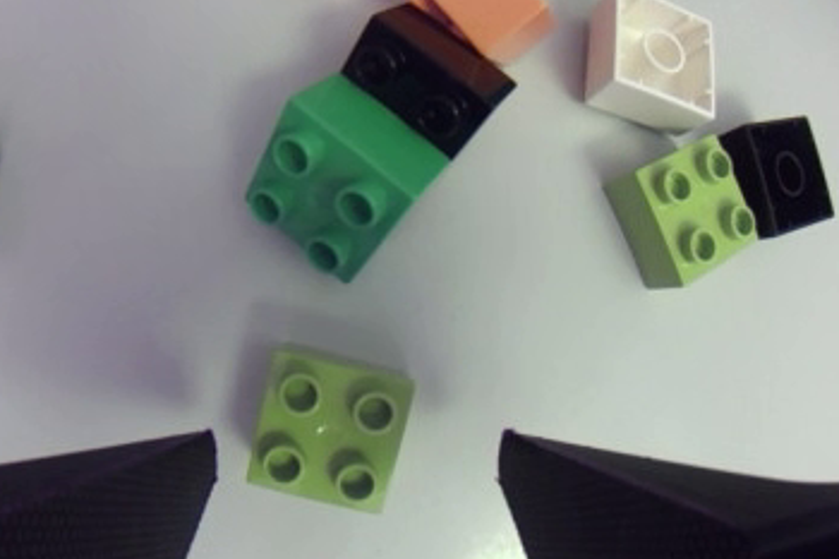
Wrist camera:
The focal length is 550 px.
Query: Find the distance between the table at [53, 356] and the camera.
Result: 0.132 metres
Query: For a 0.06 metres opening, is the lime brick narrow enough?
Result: Yes
